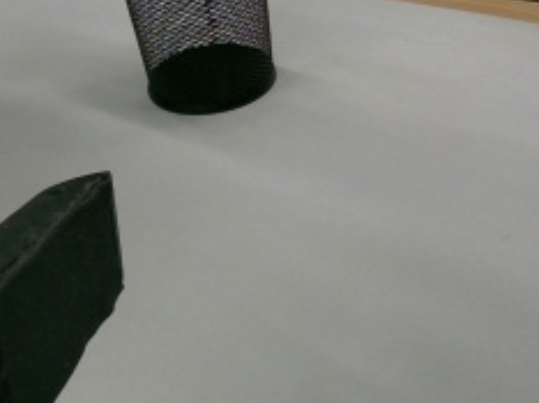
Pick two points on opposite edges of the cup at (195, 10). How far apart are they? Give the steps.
Physical size ≈ 7.4 cm
Edge pixels: (131, 15), (266, 5)
Size in pixels = √((266 − 131)² + (15 − 5)²) = 135 px
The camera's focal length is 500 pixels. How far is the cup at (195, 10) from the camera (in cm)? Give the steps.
Distance = focal length × physical size / size in pixels = 500 × 7.4 / 135 = 27.4 cm
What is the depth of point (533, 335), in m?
0.169
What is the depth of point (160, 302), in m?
0.190
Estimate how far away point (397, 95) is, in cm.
29.8
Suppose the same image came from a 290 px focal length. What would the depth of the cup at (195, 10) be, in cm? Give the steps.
Distance = focal length × physical size / size in pixels = 290 × 7.4 / 135 = 15.9 cm
